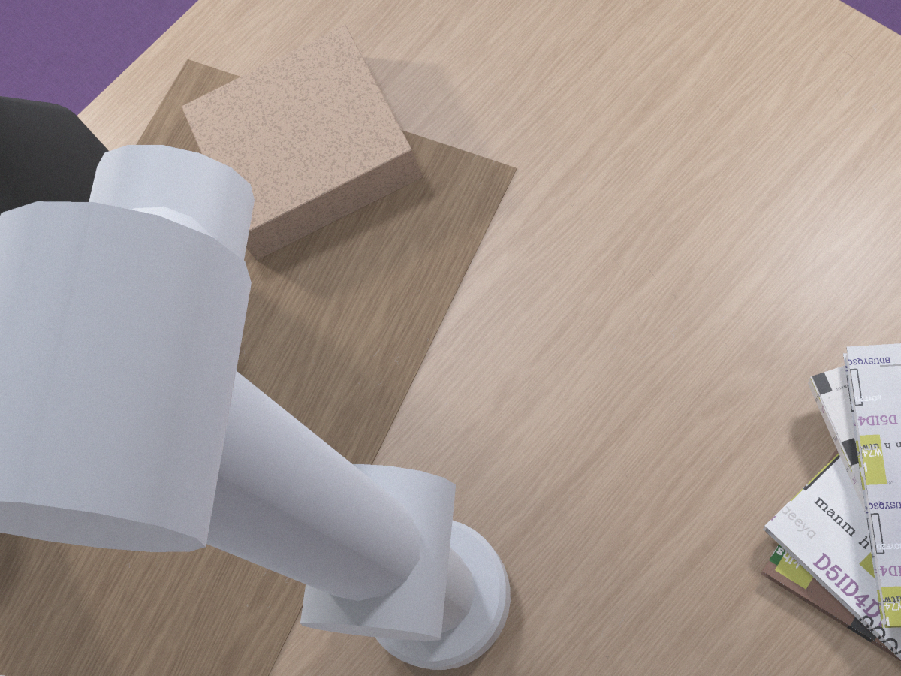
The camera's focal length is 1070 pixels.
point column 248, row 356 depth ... 89.6 centimeters
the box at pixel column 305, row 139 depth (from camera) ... 90.5 centimeters
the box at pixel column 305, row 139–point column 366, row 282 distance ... 13.2 centimeters
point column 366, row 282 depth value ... 90.1 centimeters
